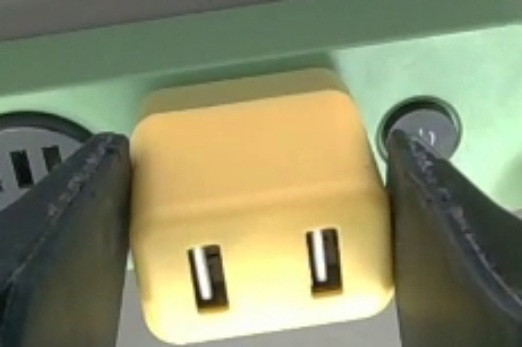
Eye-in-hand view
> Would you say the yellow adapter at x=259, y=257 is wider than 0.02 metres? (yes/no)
Yes.
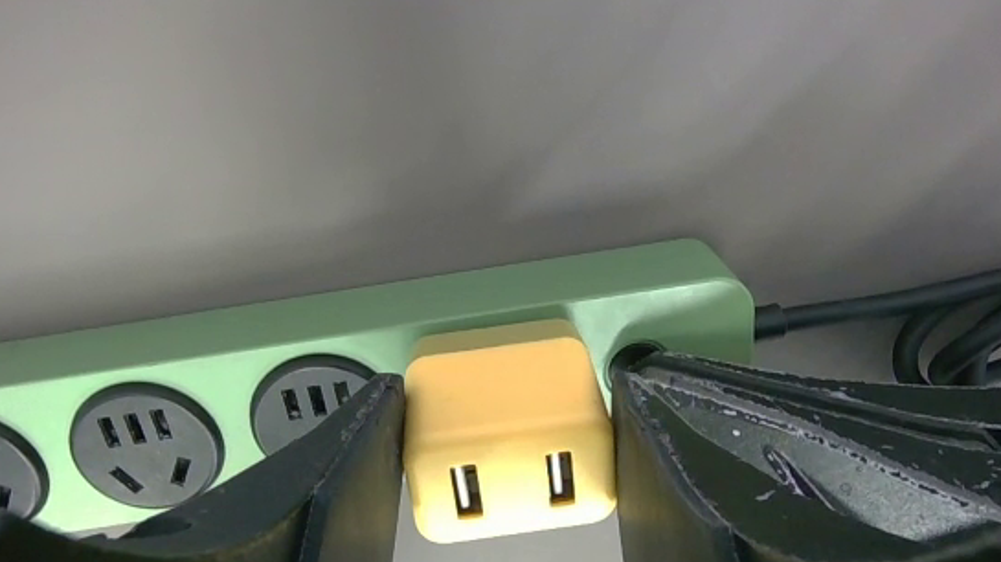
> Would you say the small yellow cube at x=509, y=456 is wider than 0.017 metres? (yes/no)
Yes.
